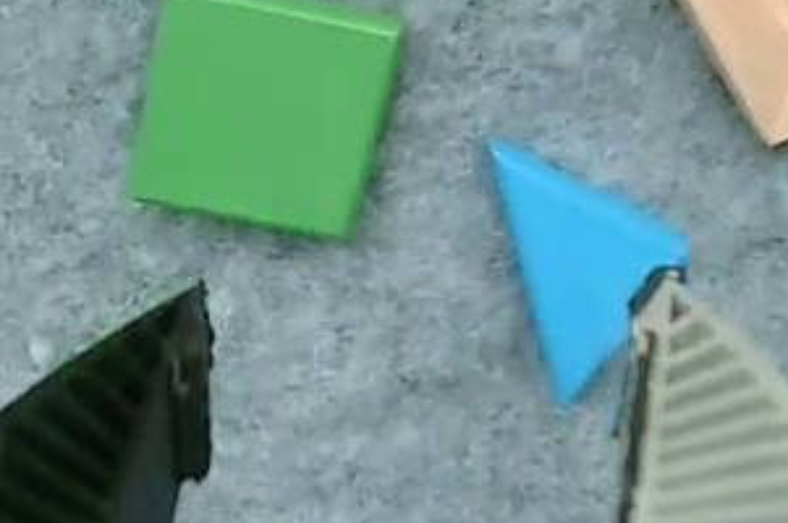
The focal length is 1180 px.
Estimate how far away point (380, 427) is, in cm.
20.6
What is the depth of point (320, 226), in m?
0.179
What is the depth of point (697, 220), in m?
0.188
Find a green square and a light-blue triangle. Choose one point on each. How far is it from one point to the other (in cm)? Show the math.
Green square: at (268, 84), depth ≈ 17.2 cm
Light-blue triangle: at (590, 249), depth ≈ 18.1 cm
Difference in the image plane ≈ 5.5 cm
Depth difference = 18.1 − 17.2 = 0.9 cm
Total distance = √(difference in the image plane² + depth difference²) = √(5.5² + 0.9²) = 5.6 cm
